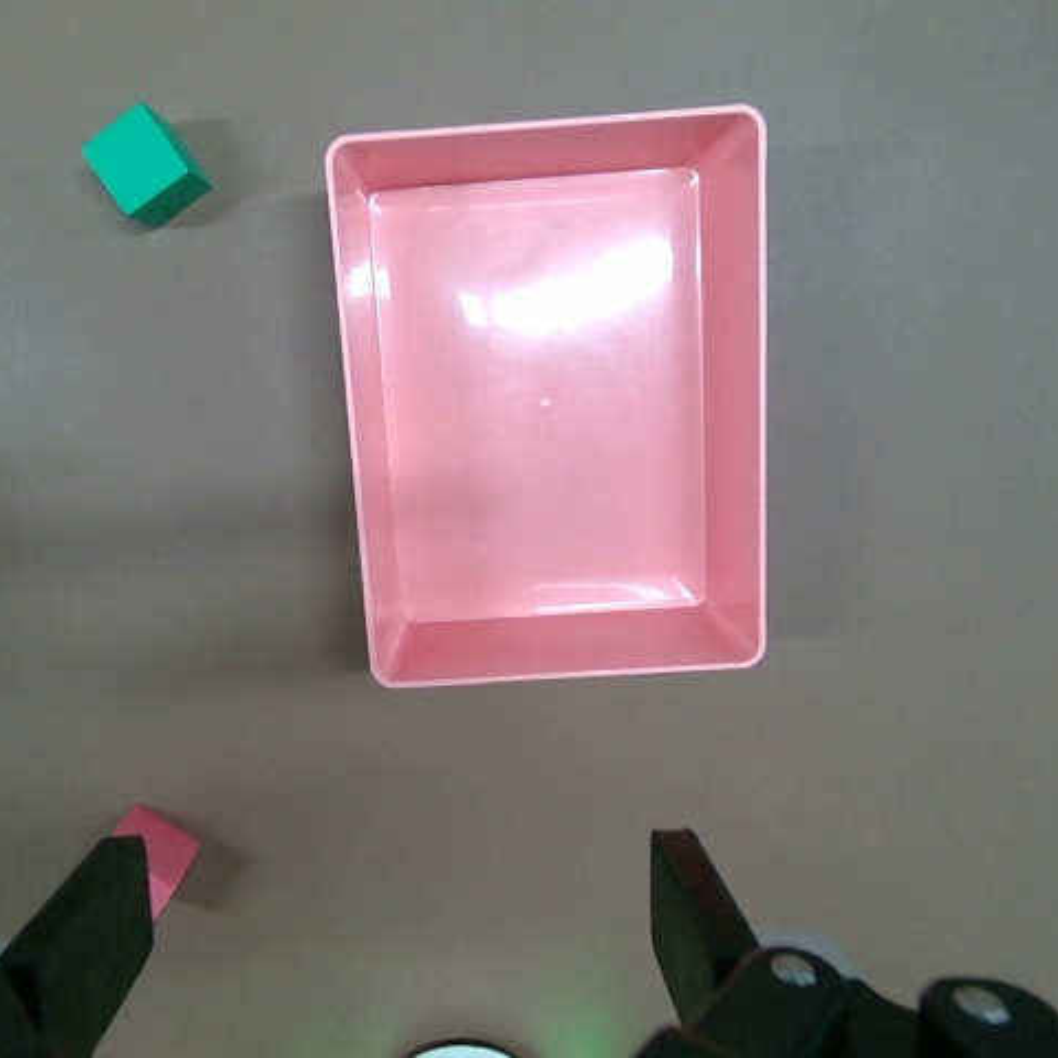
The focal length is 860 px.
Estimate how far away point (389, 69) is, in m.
0.548
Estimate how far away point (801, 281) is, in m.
0.568
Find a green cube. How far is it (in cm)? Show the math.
Position in the image: (139, 159)
Edge pixels: (111, 192), (180, 142)
Apparent span = √((180 - 111)² + (192 - 142)²) = 85 px
Physical span ≈ 5.3 cm
Distance = focal length × physical span / apparent span = 860 × 5.3 / 85 = 53.6 cm
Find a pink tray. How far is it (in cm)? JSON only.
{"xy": [552, 281], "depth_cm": 57.1}
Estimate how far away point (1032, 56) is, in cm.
53.7
